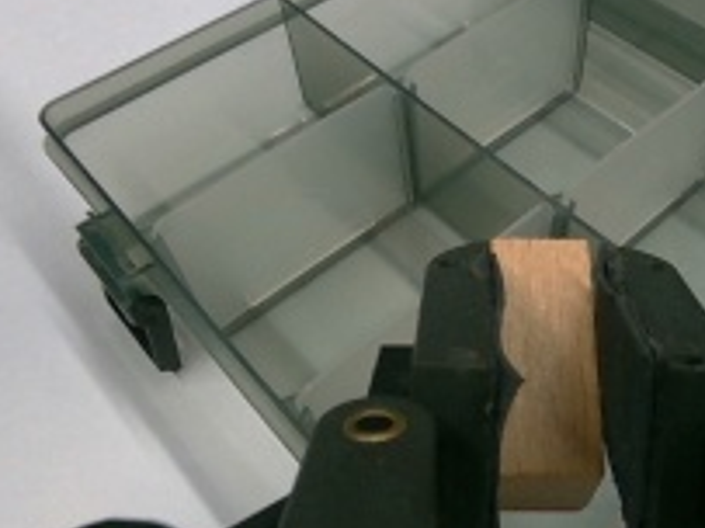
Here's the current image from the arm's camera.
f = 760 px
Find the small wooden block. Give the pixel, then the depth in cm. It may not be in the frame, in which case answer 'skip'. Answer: column 546, row 369, 9.0 cm
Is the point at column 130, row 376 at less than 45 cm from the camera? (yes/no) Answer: Yes.
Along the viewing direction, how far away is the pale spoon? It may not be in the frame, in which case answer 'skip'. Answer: skip
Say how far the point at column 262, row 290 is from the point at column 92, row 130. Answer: Looks like 5.3 cm.
